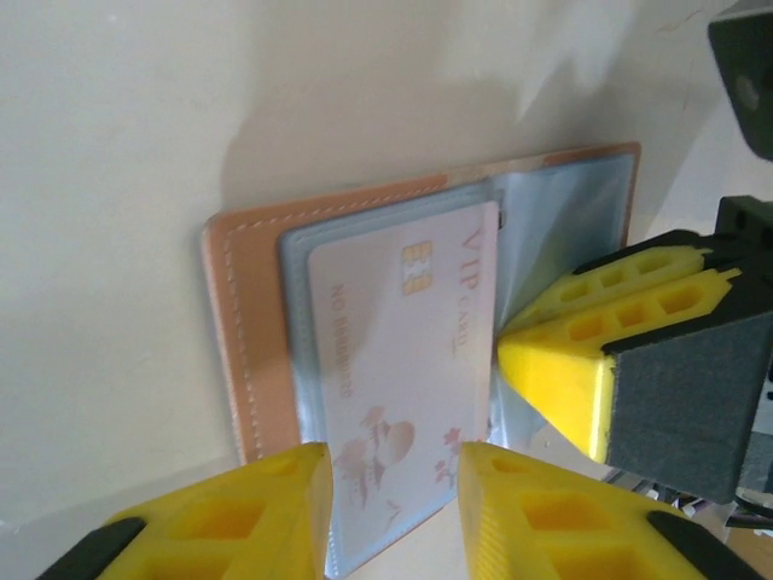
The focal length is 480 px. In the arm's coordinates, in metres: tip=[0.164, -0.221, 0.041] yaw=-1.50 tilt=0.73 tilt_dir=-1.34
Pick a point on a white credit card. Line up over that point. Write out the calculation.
White credit card: at (401, 293)
Going straight down, the gripper lands at: (335, 420)
Gap right in the picture ≈ 0.019 m
Gap up in the picture ≈ 0.027 m
Picture right, in the arm's axes = (cos(yaw), sin(yaw)) = (cos(-1.50), sin(-1.50)) = (0.071, -0.997)
Picture up, in the arm's axes = (-sin(yaw), cos(yaw)) = (0.997, 0.071)
Move = gap right · picture right + gap up · picture up = 0.019 · (0.071, -0.997) + 0.027 · (0.997, 0.071) = (0.028, -0.017) m
New position = tip + move = (0.164, -0.221) + (0.028, -0.017) = (0.192, -0.238) m
Length of the move = √(0.028² + (-0.017)²) = 0.033 m
Lined up already (within 0.02 m)? 0.033 ≥ 0.02, so no
